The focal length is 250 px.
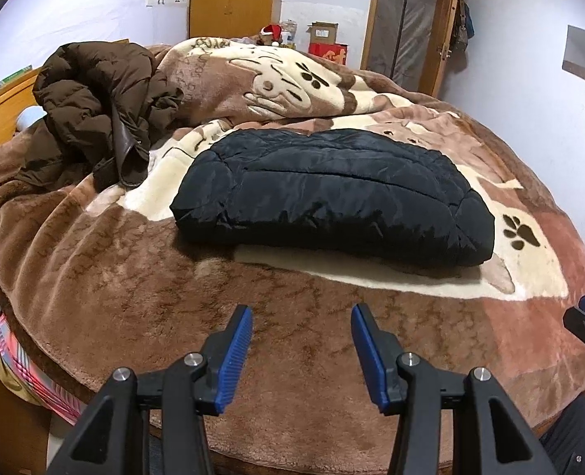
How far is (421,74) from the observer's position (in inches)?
93.28

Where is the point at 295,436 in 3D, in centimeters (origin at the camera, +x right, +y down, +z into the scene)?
(0.1, 18.1, 18.0)

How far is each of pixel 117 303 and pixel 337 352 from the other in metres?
0.28

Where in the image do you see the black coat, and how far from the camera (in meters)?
(333, 196), 0.307 meters

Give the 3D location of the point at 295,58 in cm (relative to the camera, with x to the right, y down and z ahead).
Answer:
(0.6, -60.0, 69.3)

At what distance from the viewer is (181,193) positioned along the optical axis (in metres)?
0.33

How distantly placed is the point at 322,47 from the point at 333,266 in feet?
8.70

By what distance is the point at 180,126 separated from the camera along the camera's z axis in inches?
25.79

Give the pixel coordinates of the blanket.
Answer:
(139, 283)

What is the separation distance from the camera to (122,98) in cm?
40.9

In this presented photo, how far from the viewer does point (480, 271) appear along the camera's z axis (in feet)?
1.17

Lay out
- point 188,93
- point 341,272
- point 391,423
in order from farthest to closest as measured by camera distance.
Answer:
point 188,93 > point 341,272 > point 391,423

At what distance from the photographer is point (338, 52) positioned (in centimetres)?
208.6

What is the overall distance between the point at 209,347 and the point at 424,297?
320mm

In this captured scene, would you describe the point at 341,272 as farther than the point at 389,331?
Yes

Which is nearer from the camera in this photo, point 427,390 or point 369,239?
point 427,390

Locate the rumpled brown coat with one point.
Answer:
[98,105]

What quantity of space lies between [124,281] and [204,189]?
172 millimetres

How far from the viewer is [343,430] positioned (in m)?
0.18

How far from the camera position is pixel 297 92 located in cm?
67.2
